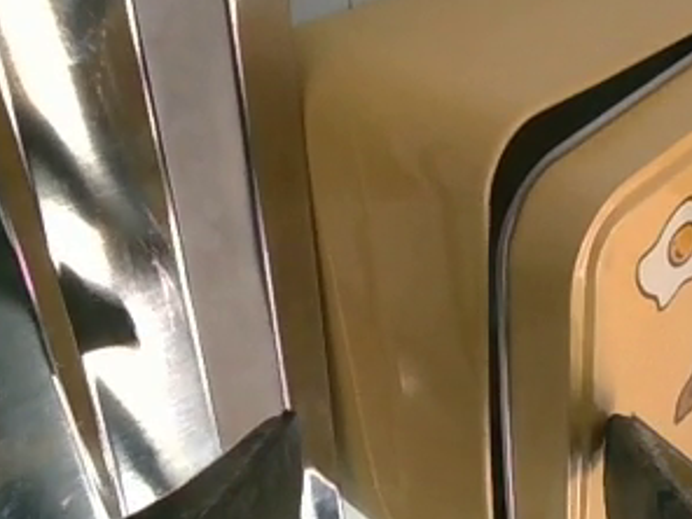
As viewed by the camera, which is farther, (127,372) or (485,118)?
(127,372)

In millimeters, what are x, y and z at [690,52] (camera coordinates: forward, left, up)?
(146, -56, 34)

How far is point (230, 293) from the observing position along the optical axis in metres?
0.16

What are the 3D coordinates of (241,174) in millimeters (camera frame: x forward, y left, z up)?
(154, 16, 14)

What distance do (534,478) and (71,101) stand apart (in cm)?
9.0

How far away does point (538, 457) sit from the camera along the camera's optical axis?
14.2 cm

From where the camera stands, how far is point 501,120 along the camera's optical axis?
123 mm

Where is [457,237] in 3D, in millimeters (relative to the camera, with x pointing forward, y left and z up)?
(132, -16, 3)

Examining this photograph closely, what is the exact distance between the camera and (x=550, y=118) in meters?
0.13

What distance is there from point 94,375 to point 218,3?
0.06 meters

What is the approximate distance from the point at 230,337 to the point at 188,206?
2.8 cm

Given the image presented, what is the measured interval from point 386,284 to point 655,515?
6.2 centimetres

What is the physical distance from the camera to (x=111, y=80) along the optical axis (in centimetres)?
13.4

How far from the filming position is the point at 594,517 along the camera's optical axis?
0.15m

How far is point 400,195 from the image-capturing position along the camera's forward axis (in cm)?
13.8

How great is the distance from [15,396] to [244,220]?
4.5 centimetres

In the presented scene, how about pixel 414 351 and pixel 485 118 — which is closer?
pixel 485 118

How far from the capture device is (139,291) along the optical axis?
14.9 centimetres

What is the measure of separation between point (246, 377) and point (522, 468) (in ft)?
0.18

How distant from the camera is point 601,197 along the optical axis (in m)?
0.12
